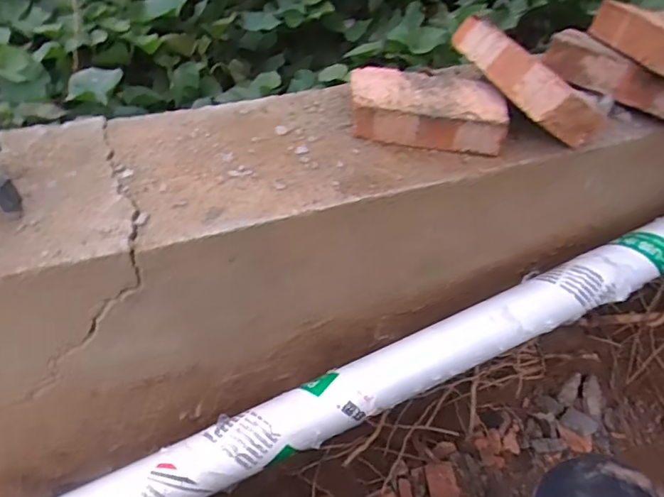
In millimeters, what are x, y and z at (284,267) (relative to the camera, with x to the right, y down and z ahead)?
(-58, 23, 657)

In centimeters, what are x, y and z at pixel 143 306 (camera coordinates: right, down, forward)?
(-21.3, 6.5, 61.5)

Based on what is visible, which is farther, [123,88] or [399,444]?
[123,88]

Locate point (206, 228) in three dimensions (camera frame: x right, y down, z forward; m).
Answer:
(-0.135, -0.021, 0.584)

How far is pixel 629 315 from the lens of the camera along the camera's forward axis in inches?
41.12

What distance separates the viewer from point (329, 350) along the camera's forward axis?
32.85 inches

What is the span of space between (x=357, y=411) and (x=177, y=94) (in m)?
0.719

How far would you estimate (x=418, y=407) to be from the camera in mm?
934

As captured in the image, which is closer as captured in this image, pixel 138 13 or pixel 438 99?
pixel 438 99

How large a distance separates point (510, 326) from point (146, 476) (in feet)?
1.612

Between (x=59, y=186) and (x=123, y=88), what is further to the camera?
(x=123, y=88)

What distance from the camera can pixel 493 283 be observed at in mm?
889

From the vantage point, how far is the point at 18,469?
719 mm

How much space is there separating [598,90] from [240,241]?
0.539m

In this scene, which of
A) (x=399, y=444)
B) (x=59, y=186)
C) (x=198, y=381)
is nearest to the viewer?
(x=59, y=186)

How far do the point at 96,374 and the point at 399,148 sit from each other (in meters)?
0.469

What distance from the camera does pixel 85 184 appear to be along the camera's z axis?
2.013ft

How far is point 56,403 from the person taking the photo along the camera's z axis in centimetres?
67.2

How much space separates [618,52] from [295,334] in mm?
593

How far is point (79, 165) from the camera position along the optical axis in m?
0.635

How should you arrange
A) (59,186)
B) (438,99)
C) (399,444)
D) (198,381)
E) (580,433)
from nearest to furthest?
(59,186) < (438,99) < (198,381) < (399,444) < (580,433)

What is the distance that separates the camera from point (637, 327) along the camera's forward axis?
105.0 cm

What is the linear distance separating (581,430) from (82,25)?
4.142 ft
